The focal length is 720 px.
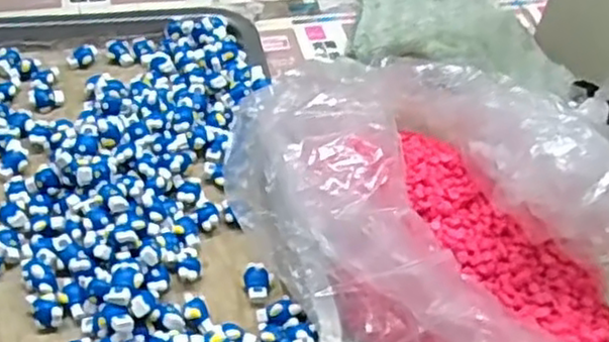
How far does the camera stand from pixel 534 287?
0.380m

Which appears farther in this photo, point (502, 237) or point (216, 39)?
point (216, 39)

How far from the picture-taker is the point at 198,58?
0.488m

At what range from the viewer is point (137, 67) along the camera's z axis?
0.500 metres

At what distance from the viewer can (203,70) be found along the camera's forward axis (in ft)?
1.557

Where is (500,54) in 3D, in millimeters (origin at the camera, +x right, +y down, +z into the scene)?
(135, -81, 519)

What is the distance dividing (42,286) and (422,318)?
0.184 meters

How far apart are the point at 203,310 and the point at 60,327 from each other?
0.236ft

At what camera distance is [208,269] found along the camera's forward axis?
38.2cm

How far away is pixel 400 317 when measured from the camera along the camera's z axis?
0.331 m

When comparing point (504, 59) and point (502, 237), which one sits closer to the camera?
point (502, 237)

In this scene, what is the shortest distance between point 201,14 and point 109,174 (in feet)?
0.558

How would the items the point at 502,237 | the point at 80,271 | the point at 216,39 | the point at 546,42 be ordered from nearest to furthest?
the point at 80,271, the point at 502,237, the point at 216,39, the point at 546,42

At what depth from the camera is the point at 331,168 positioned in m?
0.328

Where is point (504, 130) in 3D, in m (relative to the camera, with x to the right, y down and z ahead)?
(0.108, -0.022, 0.403)

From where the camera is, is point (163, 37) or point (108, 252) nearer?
point (108, 252)

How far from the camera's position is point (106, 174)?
0.389 meters

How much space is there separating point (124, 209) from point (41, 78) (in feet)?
0.479

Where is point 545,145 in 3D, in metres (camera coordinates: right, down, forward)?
(0.112, -0.012, 0.349)

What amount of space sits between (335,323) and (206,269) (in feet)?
0.260

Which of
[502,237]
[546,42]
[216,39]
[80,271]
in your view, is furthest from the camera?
[546,42]

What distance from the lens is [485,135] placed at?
16.31 inches

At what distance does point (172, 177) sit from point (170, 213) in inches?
0.92
